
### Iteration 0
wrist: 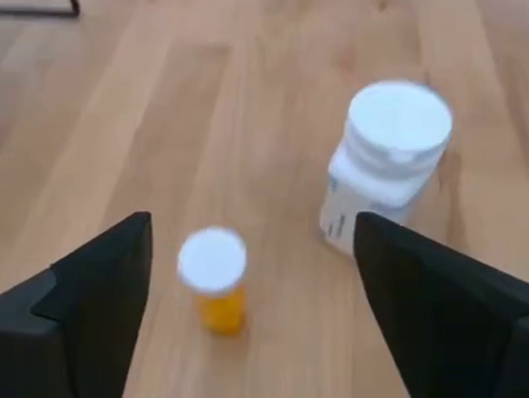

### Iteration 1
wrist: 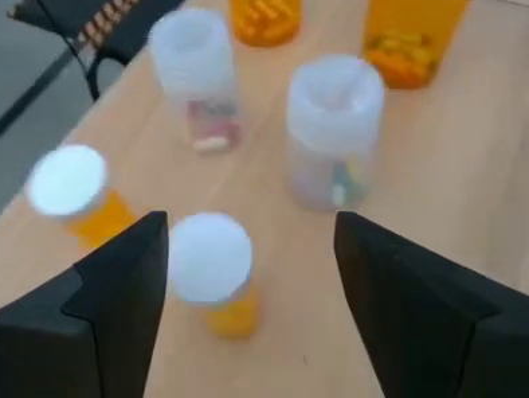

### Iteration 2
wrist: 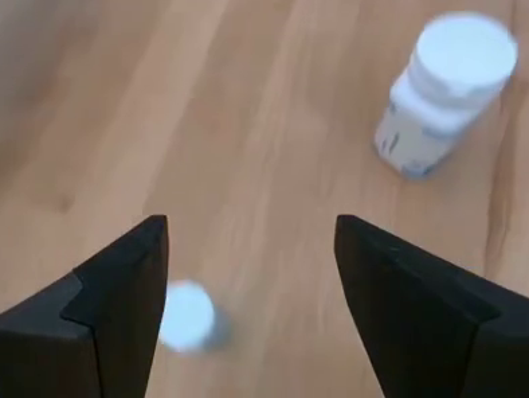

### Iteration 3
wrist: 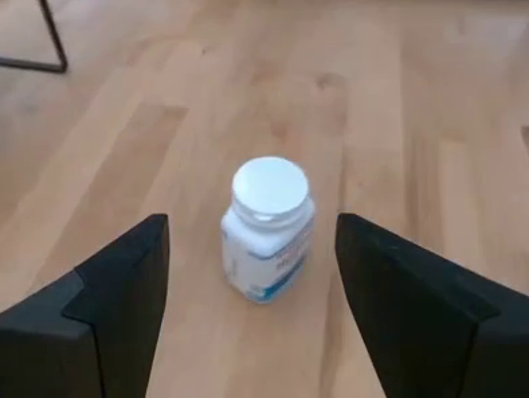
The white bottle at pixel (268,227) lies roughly eleven centimetres from the fingertips.
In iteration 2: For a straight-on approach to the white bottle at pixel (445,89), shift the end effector nine centimetres to the right and two centimetres up.
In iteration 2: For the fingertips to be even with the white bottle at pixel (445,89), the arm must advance nine centimetres.
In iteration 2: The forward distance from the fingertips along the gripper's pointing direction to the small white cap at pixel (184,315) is five centimetres.
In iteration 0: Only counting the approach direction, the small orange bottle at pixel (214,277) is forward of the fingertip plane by four centimetres.
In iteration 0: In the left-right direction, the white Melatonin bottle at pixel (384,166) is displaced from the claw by six centimetres to the right.
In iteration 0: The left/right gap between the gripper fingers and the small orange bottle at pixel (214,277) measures one centimetre to the left.
